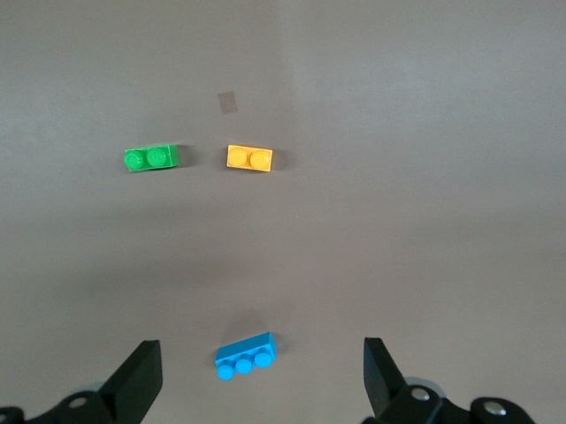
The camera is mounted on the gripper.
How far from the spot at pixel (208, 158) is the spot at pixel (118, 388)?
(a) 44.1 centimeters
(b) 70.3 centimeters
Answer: (a)
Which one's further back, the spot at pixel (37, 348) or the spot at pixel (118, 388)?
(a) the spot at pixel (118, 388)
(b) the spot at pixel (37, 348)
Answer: (b)
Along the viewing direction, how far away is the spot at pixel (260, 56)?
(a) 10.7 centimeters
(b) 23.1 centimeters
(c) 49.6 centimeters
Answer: (c)
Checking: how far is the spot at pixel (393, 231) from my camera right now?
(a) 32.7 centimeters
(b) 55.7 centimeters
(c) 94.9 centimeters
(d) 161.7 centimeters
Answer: (b)
